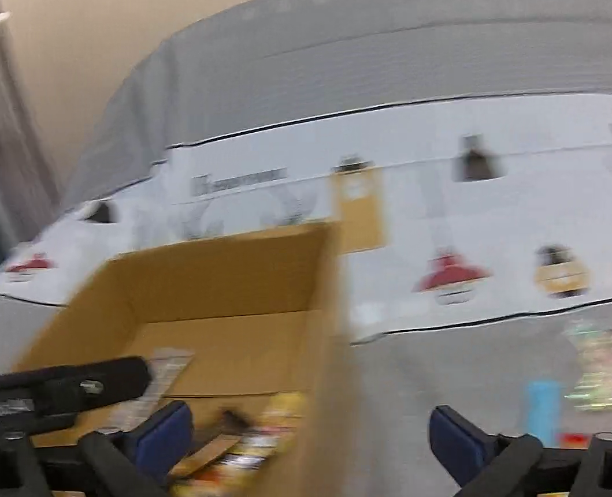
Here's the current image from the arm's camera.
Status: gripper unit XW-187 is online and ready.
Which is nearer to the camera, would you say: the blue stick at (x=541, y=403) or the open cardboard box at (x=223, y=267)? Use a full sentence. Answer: In this photo, of the blue stick at (x=541, y=403) and the open cardboard box at (x=223, y=267), the one closer to the camera is the blue stick.
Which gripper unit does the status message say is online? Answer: XW-187
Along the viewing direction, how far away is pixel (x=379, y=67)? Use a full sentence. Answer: The distance from the camera to pixel (x=379, y=67) comes out to 22.8 inches.
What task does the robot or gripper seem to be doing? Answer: Probably packing or unpacking a box
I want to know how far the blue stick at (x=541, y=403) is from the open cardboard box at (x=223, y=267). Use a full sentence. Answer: The Euclidean distance from the blue stick at (x=541, y=403) to the open cardboard box at (x=223, y=267) measures 13.8 inches.
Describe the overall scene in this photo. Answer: An open cardboard box with some packaged items inside stands on a grey surface, with black and blue gripper parts along the lower edge. Behind it is a white sheet printed with lamp-like shapes and other pictures, with grey fabric and a beige wall beyond. A light blue object and a shiny, clear-looking item are at the right, and the picture is rather blurry.
